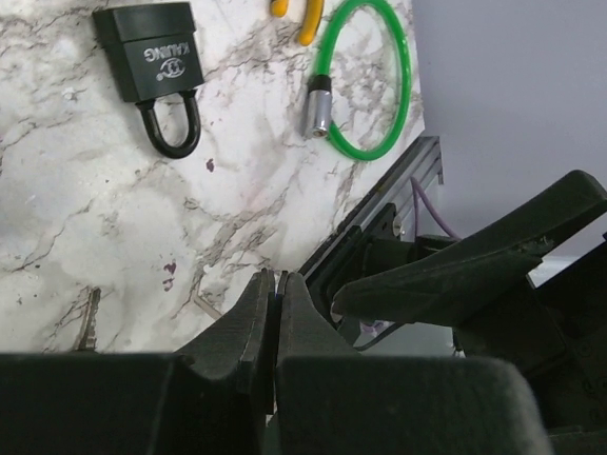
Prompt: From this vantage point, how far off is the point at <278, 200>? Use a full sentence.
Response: The estimated depth of the point at <278, 200> from the camera is 37.3 centimeters.

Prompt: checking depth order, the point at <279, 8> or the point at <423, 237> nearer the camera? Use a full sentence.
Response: In the depth comparison of the point at <279, 8> and the point at <423, 237>, the closer one is the point at <279, 8>.

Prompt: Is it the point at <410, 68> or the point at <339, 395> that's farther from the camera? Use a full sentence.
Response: Of the point at <410, 68> and the point at <339, 395>, the one sitting further away is the point at <410, 68>.

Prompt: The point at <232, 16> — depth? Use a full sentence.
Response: The point at <232, 16> sits 30.7 centimeters from the camera.

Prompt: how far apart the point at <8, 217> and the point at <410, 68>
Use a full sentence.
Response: Between the point at <8, 217> and the point at <410, 68>, the distance is 50.8 centimeters.

